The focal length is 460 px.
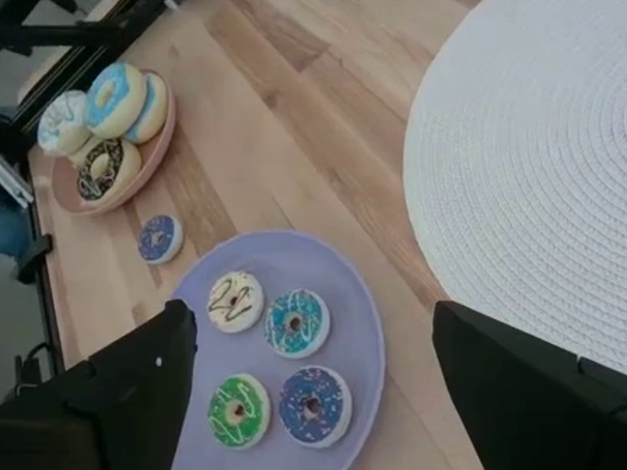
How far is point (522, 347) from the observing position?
8.3 centimetres

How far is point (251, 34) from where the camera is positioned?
49.9 cm

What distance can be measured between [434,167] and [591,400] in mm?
285

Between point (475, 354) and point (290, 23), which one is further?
point (290, 23)

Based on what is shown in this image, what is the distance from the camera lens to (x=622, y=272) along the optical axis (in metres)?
0.261

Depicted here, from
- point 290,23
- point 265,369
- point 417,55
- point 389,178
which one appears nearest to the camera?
point 265,369

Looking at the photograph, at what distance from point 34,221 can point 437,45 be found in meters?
0.514

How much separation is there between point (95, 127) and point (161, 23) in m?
0.222

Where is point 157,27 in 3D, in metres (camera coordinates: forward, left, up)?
(0.600, 0.211, 0.280)

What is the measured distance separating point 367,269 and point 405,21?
0.225m

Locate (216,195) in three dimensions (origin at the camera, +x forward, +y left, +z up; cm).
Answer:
(42.7, 9.3, 3.8)

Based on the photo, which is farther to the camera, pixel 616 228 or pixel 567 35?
pixel 567 35

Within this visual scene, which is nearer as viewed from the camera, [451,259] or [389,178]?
[451,259]

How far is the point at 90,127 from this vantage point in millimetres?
470

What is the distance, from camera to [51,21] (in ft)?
1.889

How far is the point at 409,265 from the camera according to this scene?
31.6 cm

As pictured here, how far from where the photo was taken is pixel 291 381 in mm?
301

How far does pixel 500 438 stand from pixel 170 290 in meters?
0.363

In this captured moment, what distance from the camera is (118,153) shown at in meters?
0.467

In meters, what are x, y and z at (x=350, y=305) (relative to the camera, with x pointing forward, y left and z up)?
(0.315, -0.025, -0.048)

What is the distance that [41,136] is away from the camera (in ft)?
1.669

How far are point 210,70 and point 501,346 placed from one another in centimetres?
49.4

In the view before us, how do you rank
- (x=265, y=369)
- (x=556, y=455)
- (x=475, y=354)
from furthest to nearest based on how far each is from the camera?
(x=265, y=369), (x=475, y=354), (x=556, y=455)
